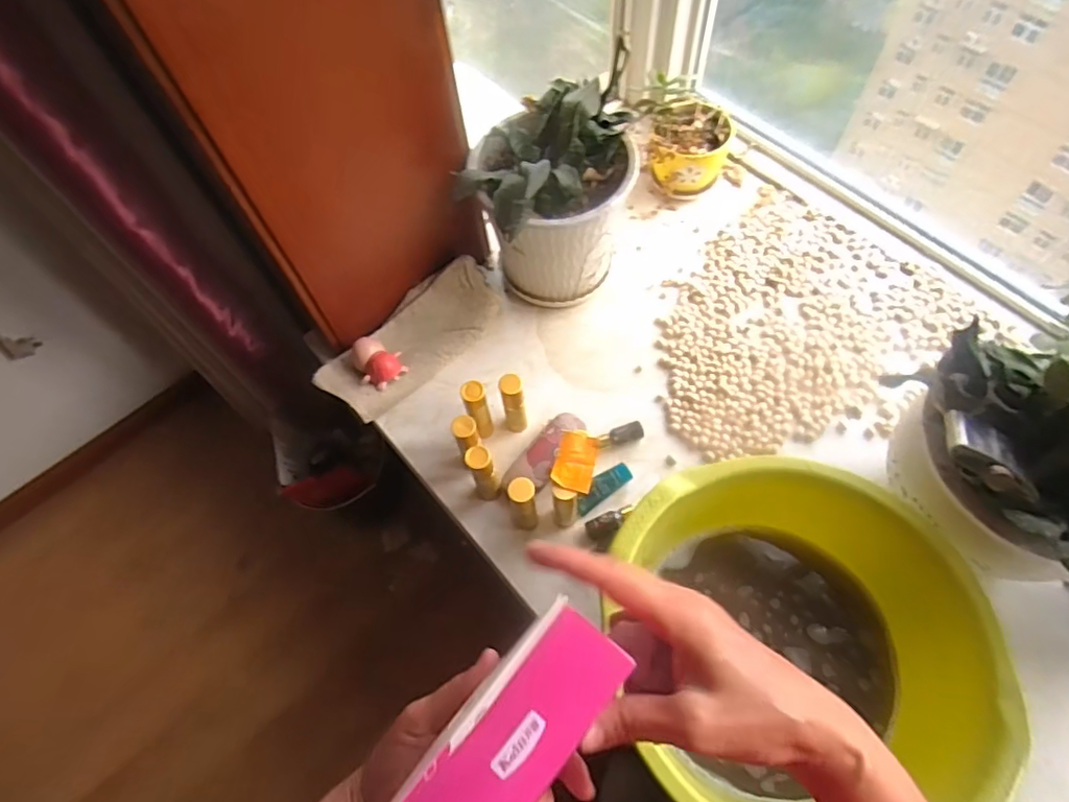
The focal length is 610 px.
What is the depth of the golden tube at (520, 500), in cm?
79.6
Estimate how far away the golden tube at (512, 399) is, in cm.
86.7
